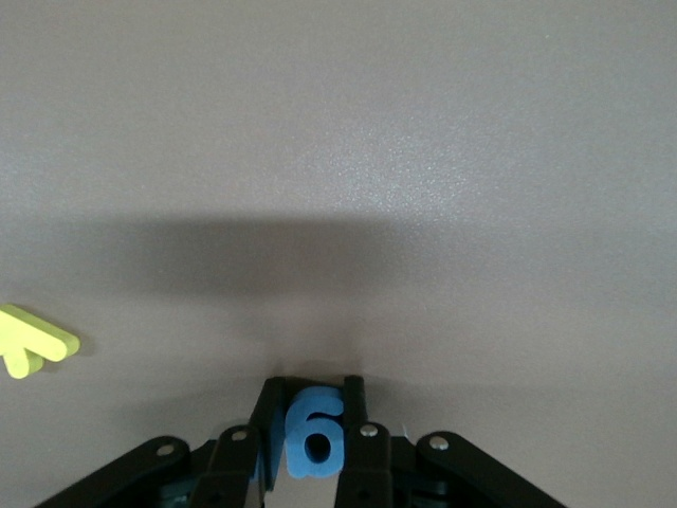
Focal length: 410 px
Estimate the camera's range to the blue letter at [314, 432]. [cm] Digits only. 14
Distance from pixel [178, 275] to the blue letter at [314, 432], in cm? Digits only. 7
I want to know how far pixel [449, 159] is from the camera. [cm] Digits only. 15
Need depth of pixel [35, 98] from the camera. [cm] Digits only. 14
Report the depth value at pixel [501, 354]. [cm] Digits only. 15
